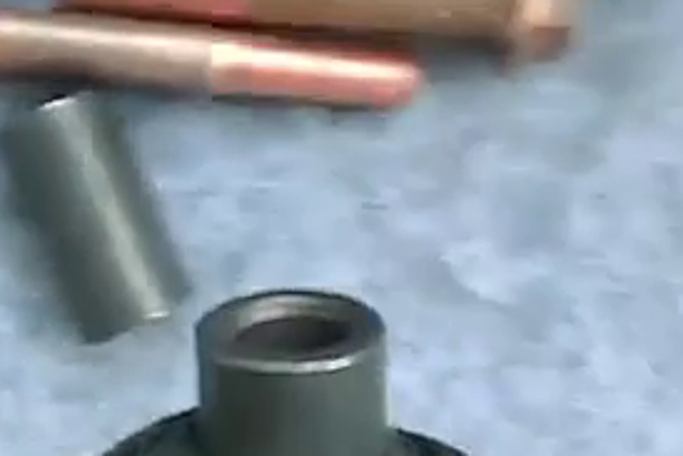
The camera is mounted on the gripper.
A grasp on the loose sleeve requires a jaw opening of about 2 cm.
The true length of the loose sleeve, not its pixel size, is 4 cm.
